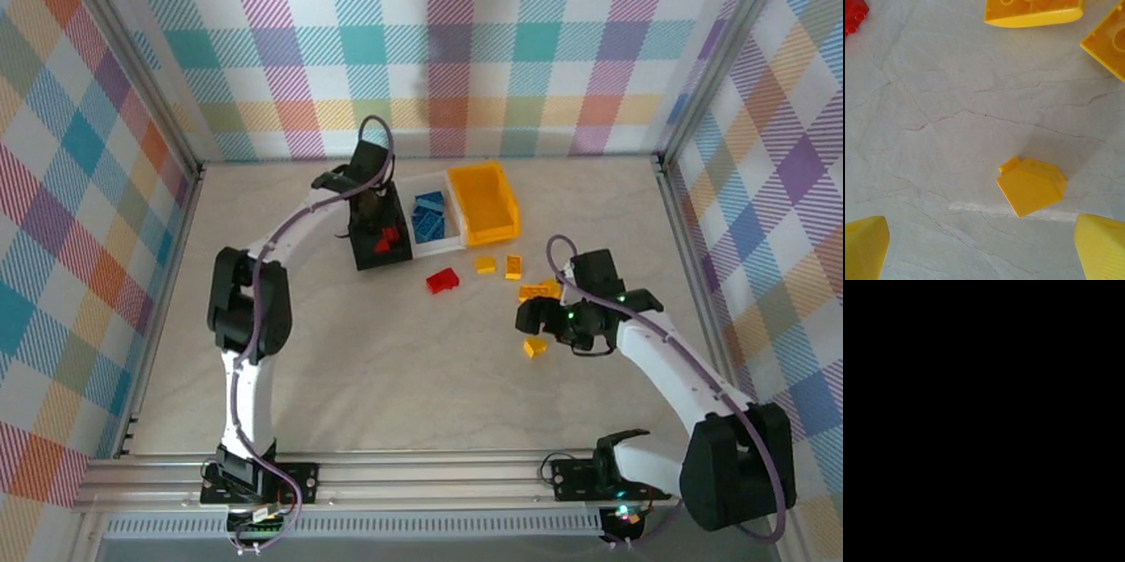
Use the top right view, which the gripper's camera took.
[request] Find: distance between gripper tips and the yellow brick seen at 1031,186. Use cm.
[reply] 5.6
